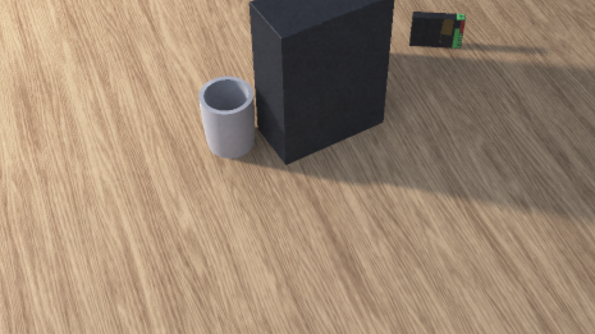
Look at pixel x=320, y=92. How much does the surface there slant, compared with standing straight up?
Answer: 0 deg.
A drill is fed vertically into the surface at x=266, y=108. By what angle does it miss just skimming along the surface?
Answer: 0 deg.
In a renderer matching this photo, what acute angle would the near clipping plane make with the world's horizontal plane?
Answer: 41 deg.
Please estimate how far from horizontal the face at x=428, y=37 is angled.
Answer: 90 deg.
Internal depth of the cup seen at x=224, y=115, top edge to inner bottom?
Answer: 60 mm.
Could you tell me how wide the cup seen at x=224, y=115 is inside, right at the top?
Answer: 44 mm.
